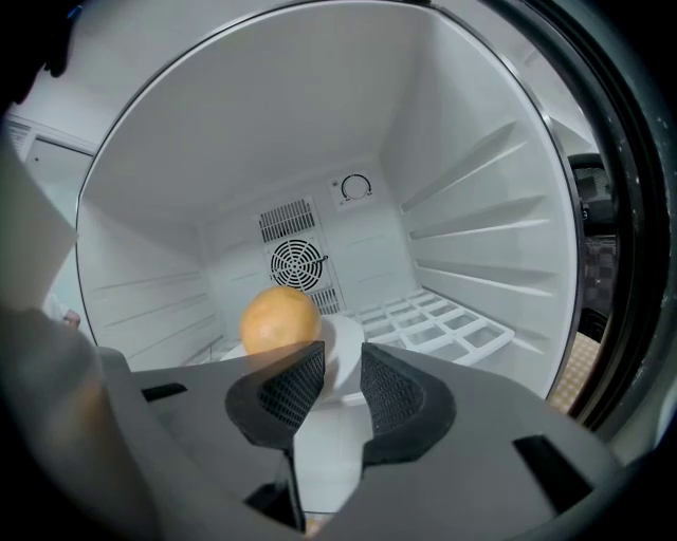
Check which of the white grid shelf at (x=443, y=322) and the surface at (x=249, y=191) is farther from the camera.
the surface at (x=249, y=191)
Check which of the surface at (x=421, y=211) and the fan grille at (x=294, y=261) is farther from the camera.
the fan grille at (x=294, y=261)
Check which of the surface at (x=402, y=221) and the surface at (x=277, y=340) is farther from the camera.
the surface at (x=402, y=221)
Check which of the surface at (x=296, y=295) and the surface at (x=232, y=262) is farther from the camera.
the surface at (x=232, y=262)
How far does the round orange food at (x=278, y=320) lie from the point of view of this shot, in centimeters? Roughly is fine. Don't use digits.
eleven centimetres
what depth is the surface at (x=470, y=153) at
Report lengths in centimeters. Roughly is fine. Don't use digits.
eight centimetres
